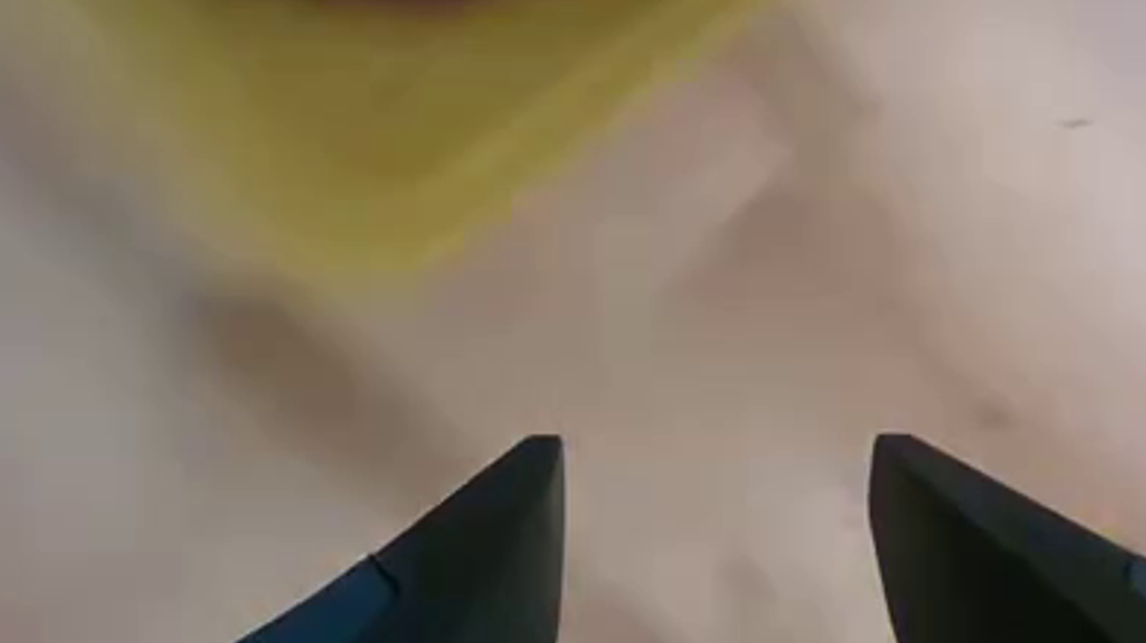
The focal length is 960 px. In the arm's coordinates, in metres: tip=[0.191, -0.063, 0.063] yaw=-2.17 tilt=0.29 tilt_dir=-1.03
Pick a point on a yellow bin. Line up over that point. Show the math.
Yellow bin: pixel (418, 124)
Spot straight below the gripper: (654, 388)
Gap right in the image ~ -0.043 m
Gap up in the image ~ 0.048 m
Image right, in the arm's axes = (cos(yaw), sin(yaw)) = (cos(-2.17), sin(-2.17)) = (-0.564, -0.826)
Image up, in the arm's axes = (-sin(yaw), cos(yaw)) = (0.826, -0.564)
Move = gap right * image right + gap up * image up = -0.043 * (-0.564, -0.826) + 0.048 * (0.826, -0.564) = (0.064, 0.008) m
Target = tip + move = (0.191, -0.063) + (0.064, 0.008) = (0.255, -0.055) m
Length of the move = sqrt(0.064**2 + 0.008**2) = 0.064 m
Lined up before moving (within 0.02 m)? 0.064 >= 0.02, so no
